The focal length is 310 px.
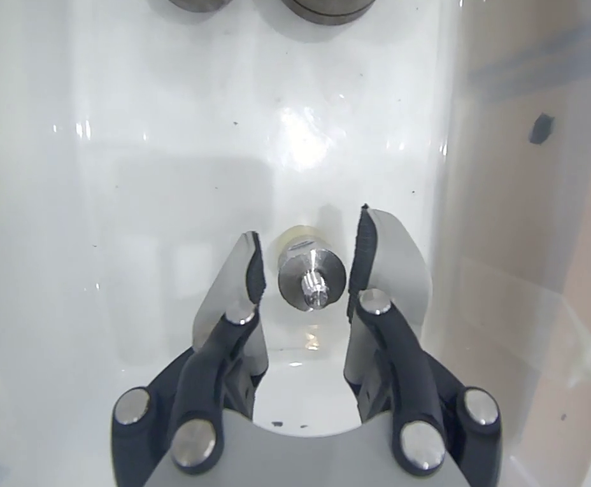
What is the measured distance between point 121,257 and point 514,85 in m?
0.185

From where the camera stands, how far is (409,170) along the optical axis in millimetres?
149

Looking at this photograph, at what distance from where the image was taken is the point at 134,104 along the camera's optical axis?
13.5cm

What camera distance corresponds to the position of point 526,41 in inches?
3.77

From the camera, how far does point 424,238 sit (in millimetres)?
157

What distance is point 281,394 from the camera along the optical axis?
0.176 metres

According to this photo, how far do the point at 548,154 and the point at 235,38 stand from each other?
0.133 metres

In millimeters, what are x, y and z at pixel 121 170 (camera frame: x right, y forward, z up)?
(-79, 142, 33)

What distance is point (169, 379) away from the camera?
8.0 centimetres

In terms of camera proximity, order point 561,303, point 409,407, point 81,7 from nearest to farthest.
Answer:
1. point 409,407
2. point 561,303
3. point 81,7

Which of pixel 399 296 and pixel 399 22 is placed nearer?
pixel 399 296

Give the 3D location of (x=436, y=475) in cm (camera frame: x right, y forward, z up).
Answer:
(2.5, 5.2, -4.2)

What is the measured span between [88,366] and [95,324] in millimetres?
24

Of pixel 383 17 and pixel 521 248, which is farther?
pixel 383 17

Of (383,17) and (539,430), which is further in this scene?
(383,17)

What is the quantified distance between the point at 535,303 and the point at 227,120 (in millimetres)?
145

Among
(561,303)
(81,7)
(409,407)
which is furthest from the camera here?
(81,7)

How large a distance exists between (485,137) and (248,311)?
120 mm

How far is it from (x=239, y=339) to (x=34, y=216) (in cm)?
12.5

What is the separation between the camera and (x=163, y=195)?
14.6cm

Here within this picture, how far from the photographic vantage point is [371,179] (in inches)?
5.86

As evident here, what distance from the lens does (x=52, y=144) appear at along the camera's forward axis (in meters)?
0.136

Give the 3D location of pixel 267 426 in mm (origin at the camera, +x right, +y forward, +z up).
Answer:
(-17, 181, -108)
